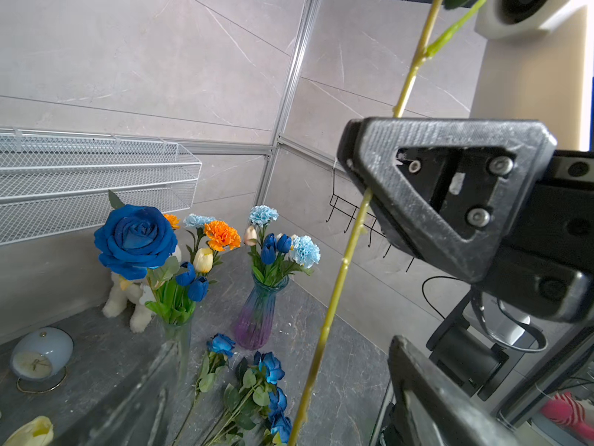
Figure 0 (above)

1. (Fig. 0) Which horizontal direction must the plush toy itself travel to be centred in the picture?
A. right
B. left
A
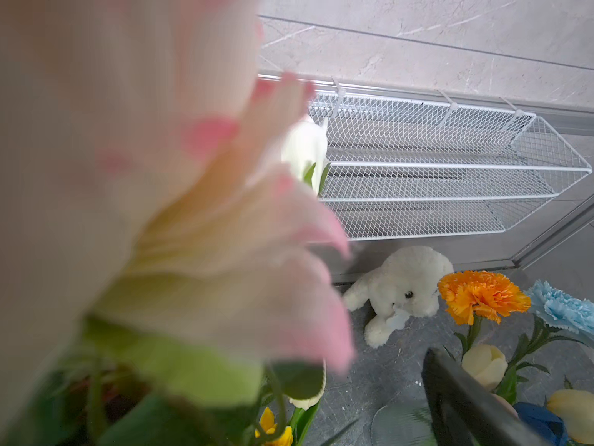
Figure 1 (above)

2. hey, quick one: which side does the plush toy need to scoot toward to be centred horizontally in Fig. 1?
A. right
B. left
B
